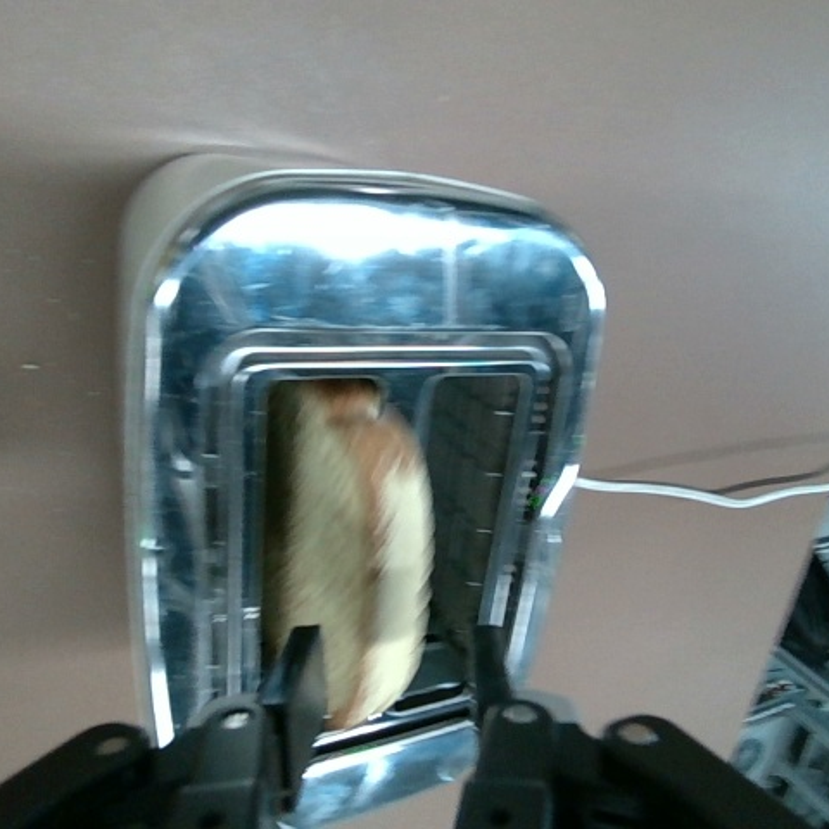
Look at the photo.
the bread at pixel (349, 493) end-to-end length: 11 cm
the bread at pixel (349, 493) distance from lens: 19 cm
